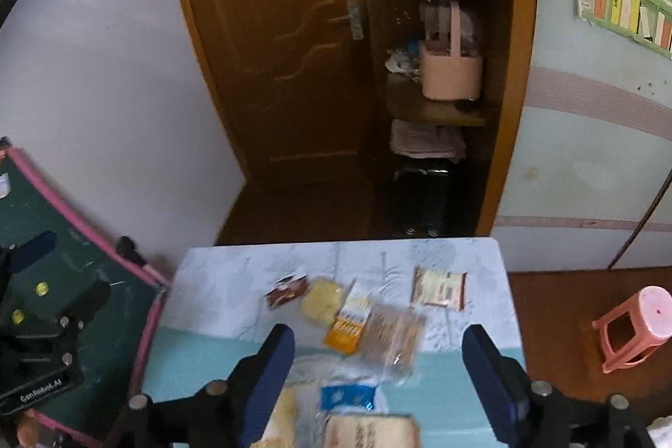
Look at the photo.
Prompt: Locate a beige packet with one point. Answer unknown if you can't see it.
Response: <440, 288>

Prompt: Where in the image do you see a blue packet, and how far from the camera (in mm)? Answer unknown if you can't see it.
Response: <347, 396>, 365 mm

